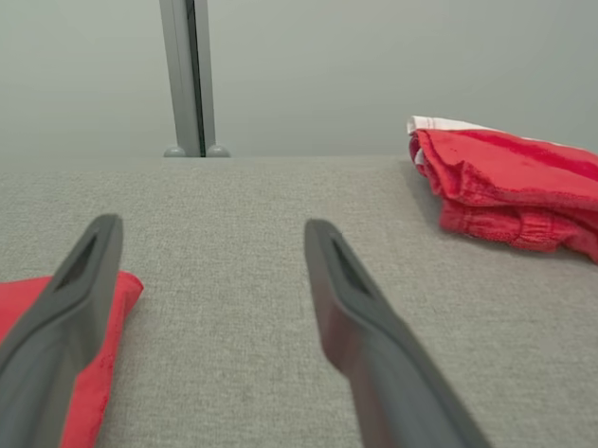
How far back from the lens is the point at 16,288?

Around 9.7 inches.

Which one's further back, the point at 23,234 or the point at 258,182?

The point at 258,182.

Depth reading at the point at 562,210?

Around 12.5 inches.

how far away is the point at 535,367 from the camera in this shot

Around 10.0 inches.

